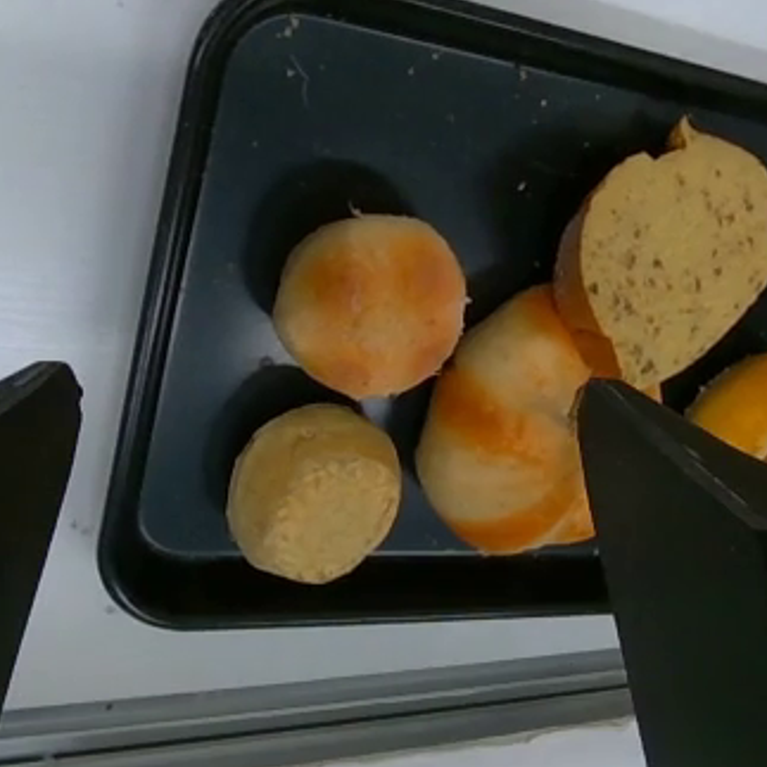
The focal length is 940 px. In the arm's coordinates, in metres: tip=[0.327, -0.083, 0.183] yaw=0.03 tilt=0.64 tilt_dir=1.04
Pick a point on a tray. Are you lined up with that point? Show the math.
Tray: pixel (219, 181)
Spot straight below the gripper: (160, 174)
Gap right in the image ≈ 0.022 m
Gap up in the image ≈ -0.008 m
Image right, in the arm's axes = (cos(yaw), sin(yaw)) = (cos(0.03), sin(0.03)) = (1.000, 0.030)
Image up, in the arm's axes = (-sin(yaw), cos(yaw)) = (-0.030, 1.000)
Move = gap right × image right + gap up × image up = 0.022 × (1.000, 0.030) + (-0.008) × (-0.030, 1.000) = (0.022, -0.007) m
Target = tip + move = (0.327, -0.083) + (0.022, -0.007) = (0.349, -0.090) m
Distance to move = √(0.022² + (-0.007)²) = 0.023 m
Lined up (within 0.02 m)? 0.023 ≥ 0.02, so no
